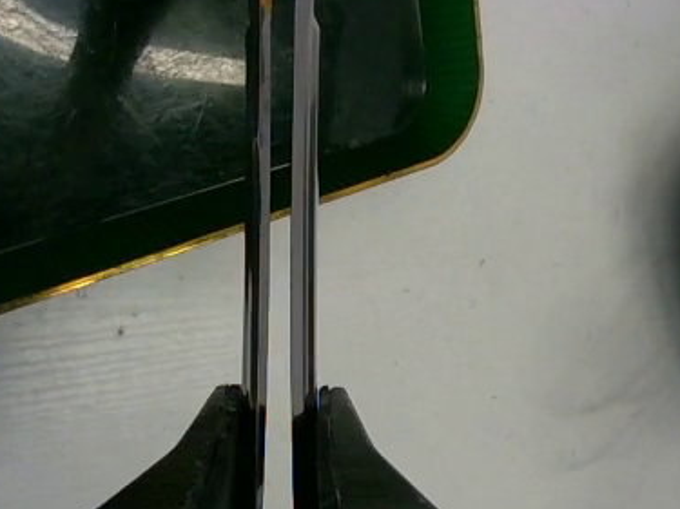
**Question:** Am I right that pixel (x=68, y=370) is closer to the camera than pixel (x=465, y=319), or not?
Options: No | Yes
**Answer:** Yes

**Question:** Work out how far pixel (x=11, y=133) is from the camera's viewpoint.
Options: 9.0 centimetres | 18.8 centimetres
**Answer:** 18.8 centimetres

**Question:** Estimate depth: pixel (x=220, y=301).
Options: 112.8 centimetres | 51.7 centimetres | 245.9 centimetres | 23.7 centimetres
**Answer:** 23.7 centimetres

**Question:** I'd like the distance from the camera to pixel (x=463, y=323).
Options: 31.3 centimetres | 17.5 centimetres | 100.8 centimetres | 56.2 centimetres
**Answer:** 31.3 centimetres

**Question:** Guess how far pixel (x=592, y=211) is from the lens.
Options: 35.4 centimetres | 63.2 centimetres
**Answer:** 35.4 centimetres

**Question:** Estimate the real-world distance between pixel (x=463, y=323) and pixel (x=592, y=211).
Options: 18.1 centimetres | 9.7 centimetres
**Answer:** 9.7 centimetres

**Question:** Could you estimate how far pixel (x=466, y=278) is from the camera?
Options: 30.8 centimetres | 43.5 centimetres | 21.8 centimetres
**Answer:** 30.8 centimetres

